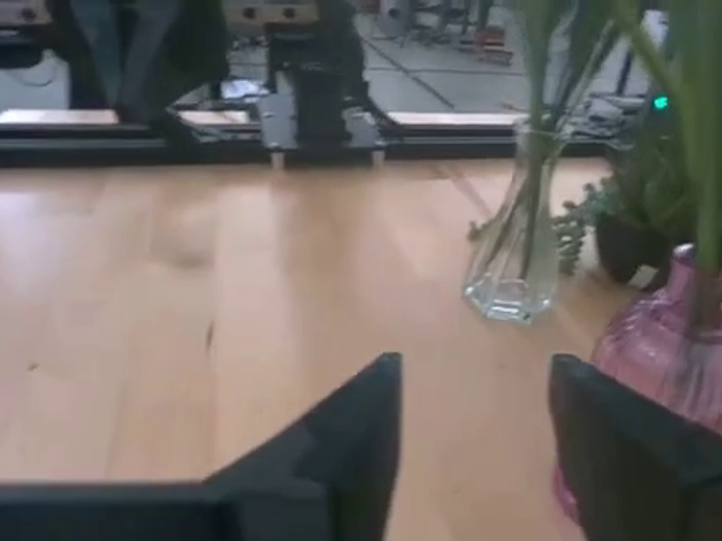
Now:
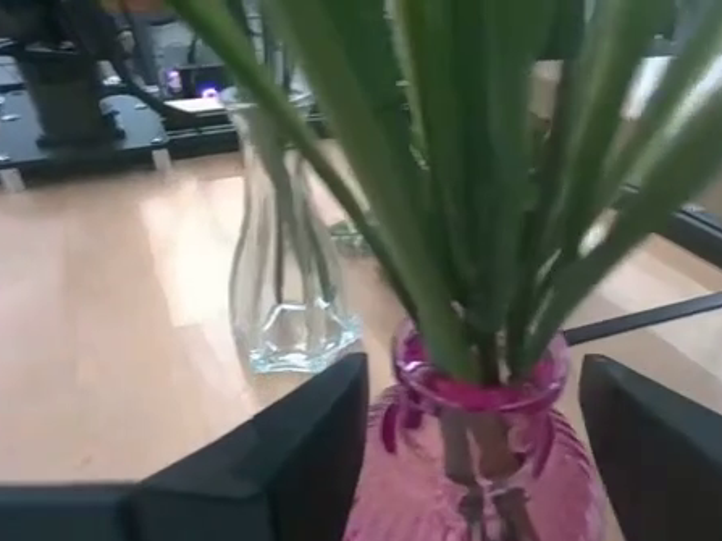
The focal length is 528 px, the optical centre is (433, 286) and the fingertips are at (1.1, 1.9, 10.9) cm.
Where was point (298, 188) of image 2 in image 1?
[543, 194]
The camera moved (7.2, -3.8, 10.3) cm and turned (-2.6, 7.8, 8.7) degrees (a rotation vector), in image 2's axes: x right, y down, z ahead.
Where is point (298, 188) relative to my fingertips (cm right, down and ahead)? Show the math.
Same point in image 1: (543, 194)
Lens distortion: small
Corrected for the turn = (543, 194) rotated by (2.6, -7.8, -8.7) degrees = (454, 161)
Disparity in x = 454 - 298 = 156 px
Pixels from centre = 454 - 433 = 21 px
Depth = (focal length * move right - pixels from centre * move ahead) / disparity = (528 * 7.2 - 21 * 10.3) / 156 = (3801.6 - 216.3) / 156 = 3585.3 / 156 = 23.0 cm
Right of the camera = (x - centre x) * depth / focal length = (298 - 433) * 23.0 / 528 = -5.9 cm
Down from the camera = (y - centre y) * depth / focal length = (188 - 286) * 23.0 / 528 = -4.3 cm
From the fingertips = (right, down, depth) - fingertips = (-5.9, -4.3, 23.0) - (1.1, 1.9, 10.9) = (-7.0, -6.2, 12.1) cm
Between the fingers? no
